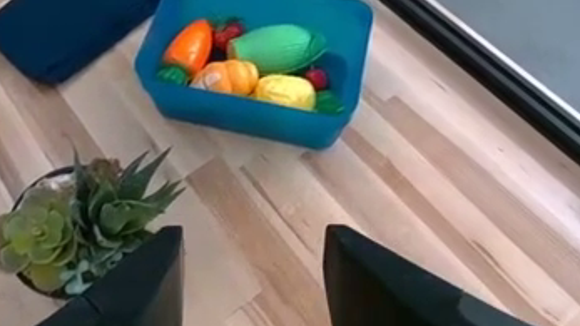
What depth does the camera see the orange carrot at (186,44) at?
[A] 0.91m [B] 0.49m
B
Please report the distance between the lens and the point at (142,199).
[A] 0.37m [B] 0.21m [C] 0.65m [D] 0.12m
A
i need the depth for the yellow lemon at (286,92)
[A] 1.41m [B] 0.46m [C] 0.67m [D] 0.97m
B
Guess how far the point at (269,189) is from the lens.
[A] 0.31m [B] 0.47m
B
Distance, the point at (142,199) to the orange carrot at (186,44)?
[A] 0.30m [B] 0.11m [C] 0.18m
C
